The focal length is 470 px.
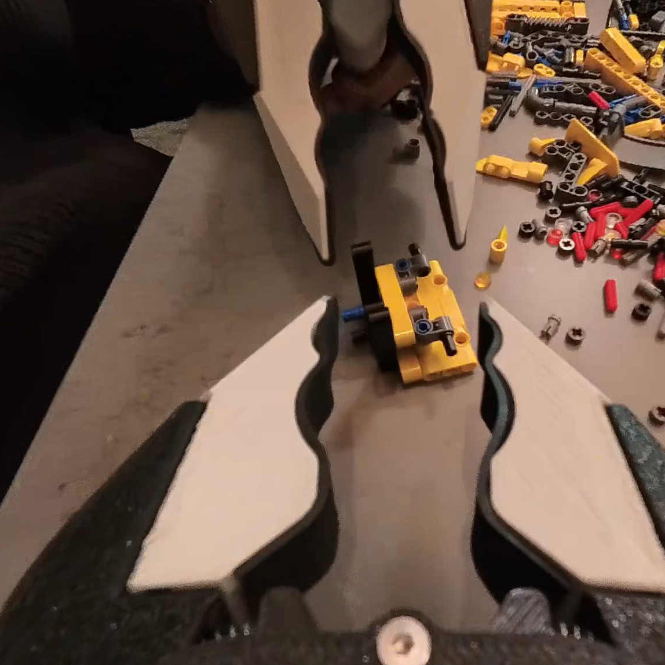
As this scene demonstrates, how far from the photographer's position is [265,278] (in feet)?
0.769

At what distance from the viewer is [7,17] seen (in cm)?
25.6

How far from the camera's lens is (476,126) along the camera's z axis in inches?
6.79

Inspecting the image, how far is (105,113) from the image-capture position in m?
0.350

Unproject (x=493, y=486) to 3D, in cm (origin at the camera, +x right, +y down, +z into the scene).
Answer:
(2.7, 2.5, 7.1)

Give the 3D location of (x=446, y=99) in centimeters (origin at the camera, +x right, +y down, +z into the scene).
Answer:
(4.5, -8.7, 17.2)

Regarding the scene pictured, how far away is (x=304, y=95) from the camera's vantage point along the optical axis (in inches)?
7.03

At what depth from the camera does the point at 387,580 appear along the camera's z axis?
153 mm

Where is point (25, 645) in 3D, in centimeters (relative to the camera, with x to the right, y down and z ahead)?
(-3.5, 3.7, 6.2)

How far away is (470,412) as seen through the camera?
0.178 m

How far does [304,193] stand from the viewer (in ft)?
0.602

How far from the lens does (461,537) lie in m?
0.155
